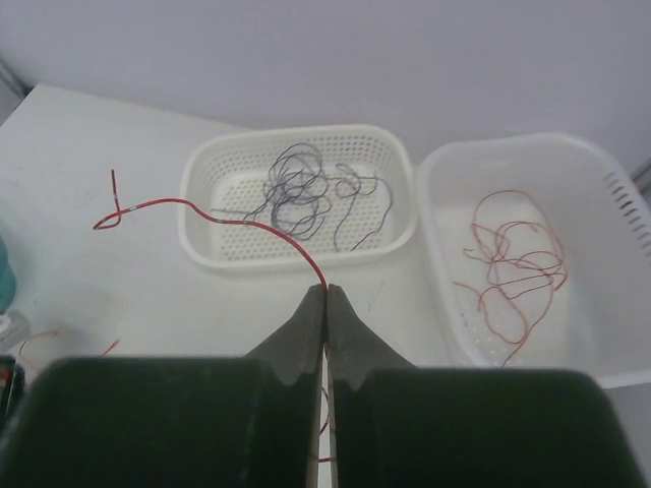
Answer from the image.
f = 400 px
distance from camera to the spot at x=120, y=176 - 73.5 cm
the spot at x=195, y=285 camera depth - 63.5 cm
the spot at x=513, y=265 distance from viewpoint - 63.3 cm
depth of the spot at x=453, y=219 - 67.2 cm
